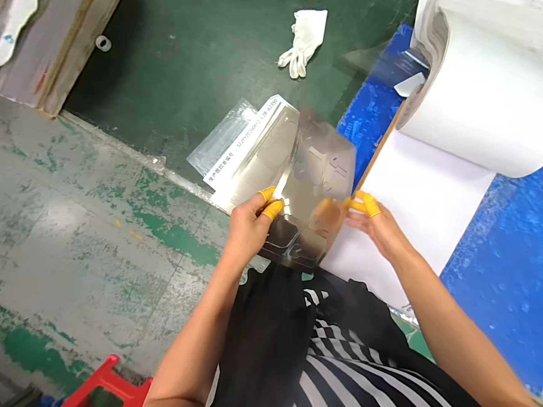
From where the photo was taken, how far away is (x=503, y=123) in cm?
46.2

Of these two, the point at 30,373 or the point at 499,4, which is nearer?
the point at 499,4

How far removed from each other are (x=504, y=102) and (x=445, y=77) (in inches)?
4.85

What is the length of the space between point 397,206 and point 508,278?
309 millimetres

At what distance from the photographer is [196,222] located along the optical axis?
4.700 feet

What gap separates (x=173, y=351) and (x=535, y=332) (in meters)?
0.795

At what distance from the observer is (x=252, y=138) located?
61.5 centimetres

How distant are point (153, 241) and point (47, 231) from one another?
28.82 inches

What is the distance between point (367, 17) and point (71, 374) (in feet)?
7.394

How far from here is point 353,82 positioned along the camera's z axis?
0.594 metres

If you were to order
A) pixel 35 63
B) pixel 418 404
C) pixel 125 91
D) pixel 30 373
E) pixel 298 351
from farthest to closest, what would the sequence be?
pixel 30 373, pixel 125 91, pixel 35 63, pixel 298 351, pixel 418 404

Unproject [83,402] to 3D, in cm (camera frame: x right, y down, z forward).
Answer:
(-110.2, 117.1, 137.3)

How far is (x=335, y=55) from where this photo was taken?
0.595m

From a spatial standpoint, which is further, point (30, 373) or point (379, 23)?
point (30, 373)

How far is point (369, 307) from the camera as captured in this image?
16.37 inches

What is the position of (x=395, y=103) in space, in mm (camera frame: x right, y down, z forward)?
(309, -249, 584)

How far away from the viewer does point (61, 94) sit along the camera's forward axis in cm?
64.4

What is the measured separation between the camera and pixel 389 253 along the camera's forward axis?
40.0 cm

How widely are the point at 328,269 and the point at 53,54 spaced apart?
2.780ft

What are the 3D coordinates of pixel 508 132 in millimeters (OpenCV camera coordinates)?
(464, -139, 458)

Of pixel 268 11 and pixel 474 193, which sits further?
pixel 268 11

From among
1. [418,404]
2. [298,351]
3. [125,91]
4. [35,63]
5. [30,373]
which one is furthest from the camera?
[30,373]

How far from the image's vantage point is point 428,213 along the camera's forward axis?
21.73 inches
